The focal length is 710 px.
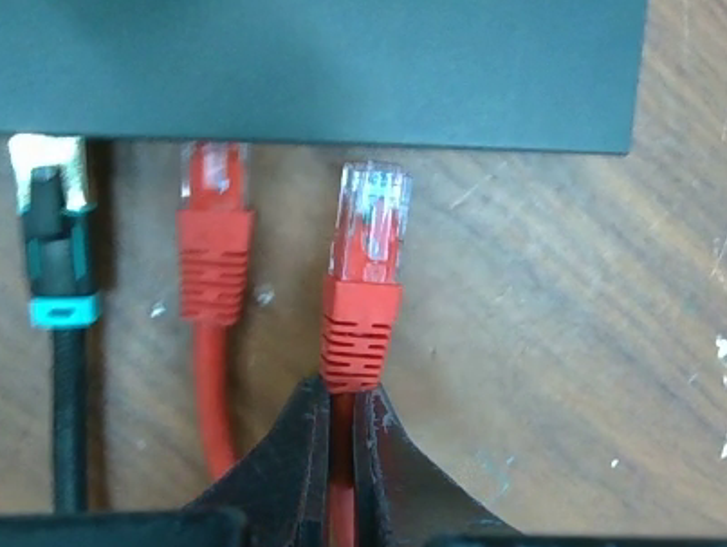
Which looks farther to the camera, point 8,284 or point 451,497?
point 8,284

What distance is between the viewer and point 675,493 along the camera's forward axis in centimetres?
17.0

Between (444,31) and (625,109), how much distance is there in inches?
1.38

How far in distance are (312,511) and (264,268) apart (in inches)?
2.90

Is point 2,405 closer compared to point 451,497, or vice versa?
point 451,497

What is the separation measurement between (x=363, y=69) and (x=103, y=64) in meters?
0.040

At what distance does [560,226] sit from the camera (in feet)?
0.500

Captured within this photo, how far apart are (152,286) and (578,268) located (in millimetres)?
90

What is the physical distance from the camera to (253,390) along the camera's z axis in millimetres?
151

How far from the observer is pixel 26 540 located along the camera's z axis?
0.032 metres

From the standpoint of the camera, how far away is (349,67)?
0.374ft

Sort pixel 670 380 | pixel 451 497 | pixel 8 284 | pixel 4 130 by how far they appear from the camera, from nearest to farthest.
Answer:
pixel 451 497, pixel 4 130, pixel 8 284, pixel 670 380

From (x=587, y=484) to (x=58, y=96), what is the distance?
0.453 feet

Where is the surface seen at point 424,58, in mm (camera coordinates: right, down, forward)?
(10, -34, 115)

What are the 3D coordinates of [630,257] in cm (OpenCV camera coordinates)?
(5.8, -0.3, 15.6)

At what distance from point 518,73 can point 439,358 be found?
0.063m

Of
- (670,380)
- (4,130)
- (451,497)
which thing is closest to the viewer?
(451,497)

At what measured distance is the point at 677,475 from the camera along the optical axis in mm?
169

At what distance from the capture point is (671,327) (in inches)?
6.32

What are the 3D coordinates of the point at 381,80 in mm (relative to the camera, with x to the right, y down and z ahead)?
(3, -31, 115)

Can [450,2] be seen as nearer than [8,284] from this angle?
Yes

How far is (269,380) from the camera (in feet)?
0.494

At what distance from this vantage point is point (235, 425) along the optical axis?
0.152 meters
